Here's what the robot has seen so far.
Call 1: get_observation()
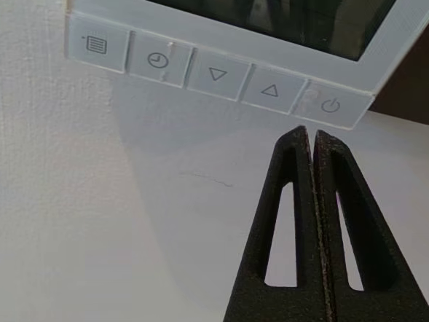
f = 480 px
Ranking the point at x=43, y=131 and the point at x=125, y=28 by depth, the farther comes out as the point at x=43, y=131.
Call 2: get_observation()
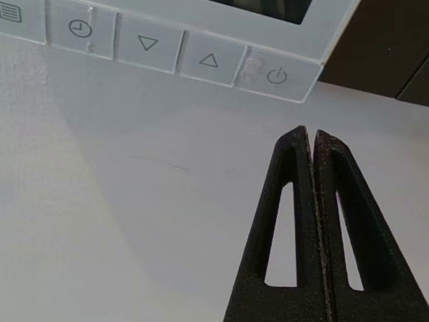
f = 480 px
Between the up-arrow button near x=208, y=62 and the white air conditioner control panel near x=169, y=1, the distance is 1.9 centimetres.
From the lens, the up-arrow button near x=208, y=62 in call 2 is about 12.4 centimetres away.
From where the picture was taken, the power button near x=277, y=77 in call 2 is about 12.7 centimetres away.
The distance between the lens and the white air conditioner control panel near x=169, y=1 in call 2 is 11.1 centimetres.
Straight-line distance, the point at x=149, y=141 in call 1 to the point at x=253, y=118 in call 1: 4.0 centimetres.
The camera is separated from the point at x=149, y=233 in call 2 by 22.8 centimetres.
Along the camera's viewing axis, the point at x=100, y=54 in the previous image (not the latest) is 12.9 centimetres out.
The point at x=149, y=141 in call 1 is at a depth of 18.0 centimetres.
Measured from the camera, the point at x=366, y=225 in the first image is 9.7 centimetres away.
